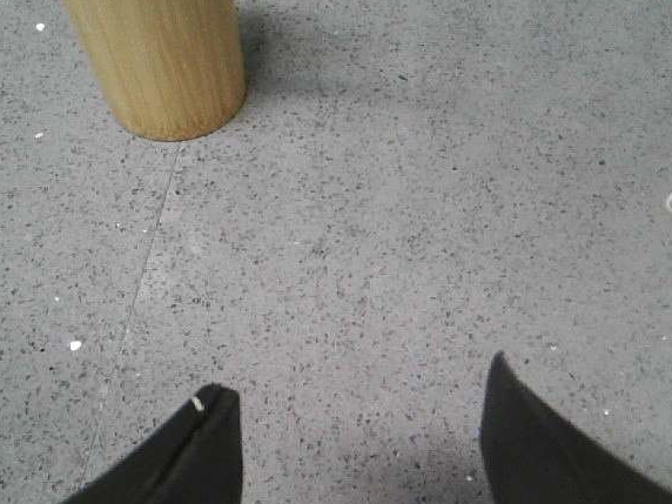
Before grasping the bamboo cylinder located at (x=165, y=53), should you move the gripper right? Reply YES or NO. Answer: NO.
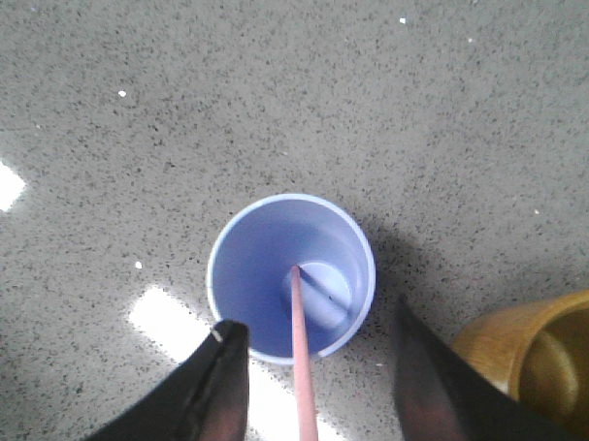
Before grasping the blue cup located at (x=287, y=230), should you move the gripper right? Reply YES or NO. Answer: NO.
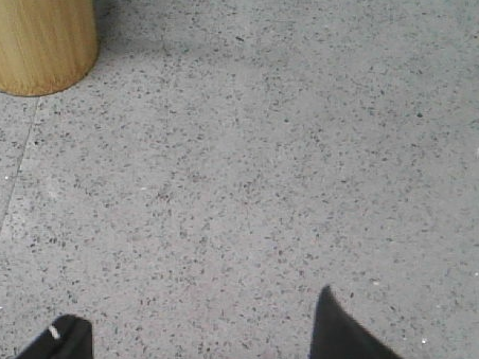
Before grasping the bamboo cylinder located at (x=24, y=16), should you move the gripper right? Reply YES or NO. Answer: NO.
